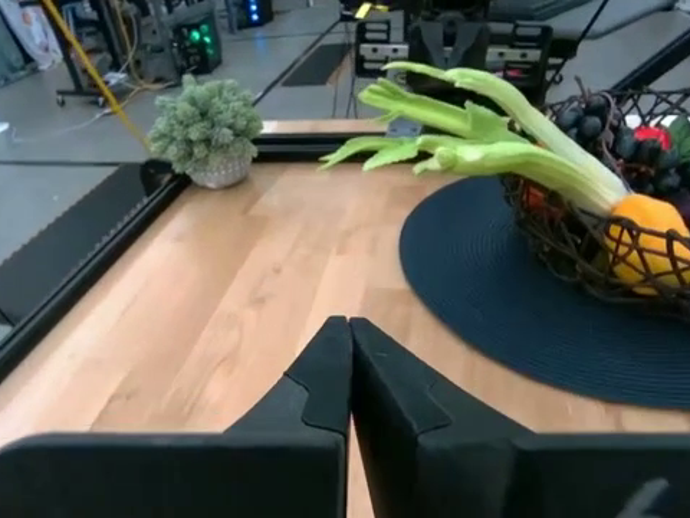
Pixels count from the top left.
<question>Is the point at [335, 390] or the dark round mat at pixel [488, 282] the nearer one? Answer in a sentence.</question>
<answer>The point at [335, 390] is the nearer one.</answer>
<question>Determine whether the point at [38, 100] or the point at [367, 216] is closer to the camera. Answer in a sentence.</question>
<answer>The point at [367, 216] is the nearer one.</answer>
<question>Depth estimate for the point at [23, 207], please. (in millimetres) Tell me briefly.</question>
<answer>2550 millimetres, roughly.</answer>
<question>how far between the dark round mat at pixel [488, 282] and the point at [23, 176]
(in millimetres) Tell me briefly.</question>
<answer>Roughly 3414 millimetres in a straight line.</answer>
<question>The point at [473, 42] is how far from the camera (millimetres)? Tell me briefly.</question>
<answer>440 millimetres from the camera.</answer>
